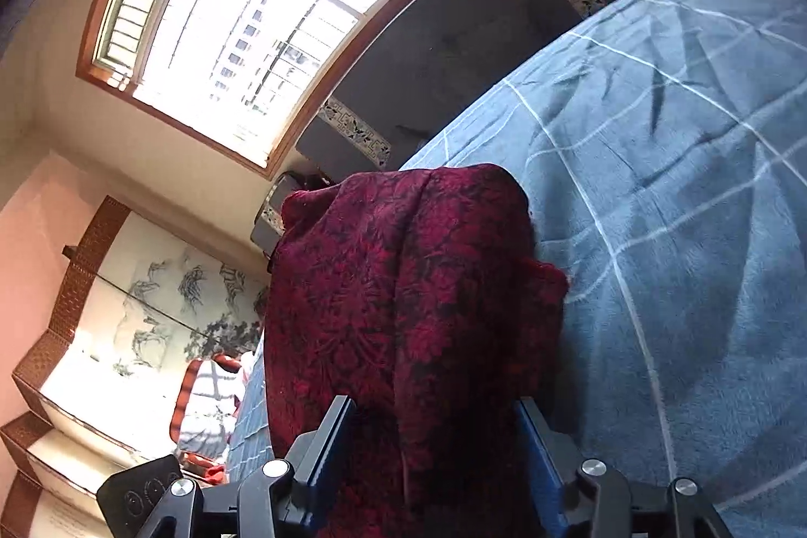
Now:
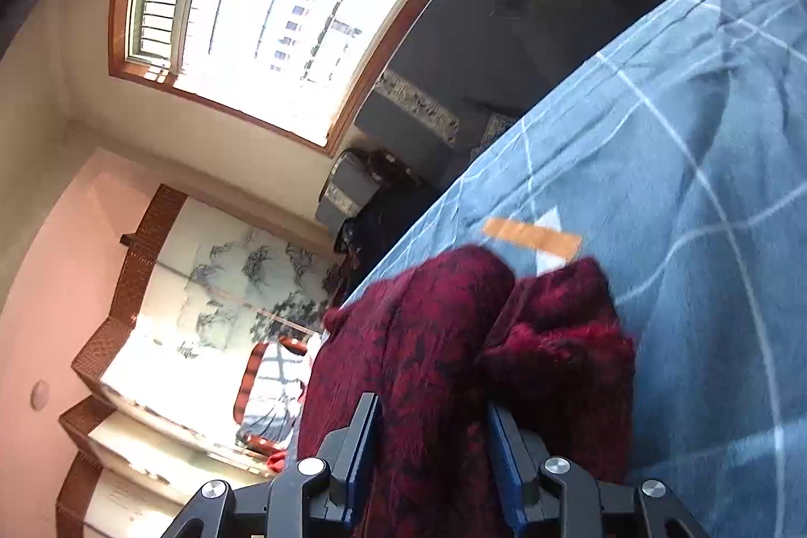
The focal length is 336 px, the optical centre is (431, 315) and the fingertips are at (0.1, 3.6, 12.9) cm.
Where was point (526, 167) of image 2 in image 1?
[445, 157]
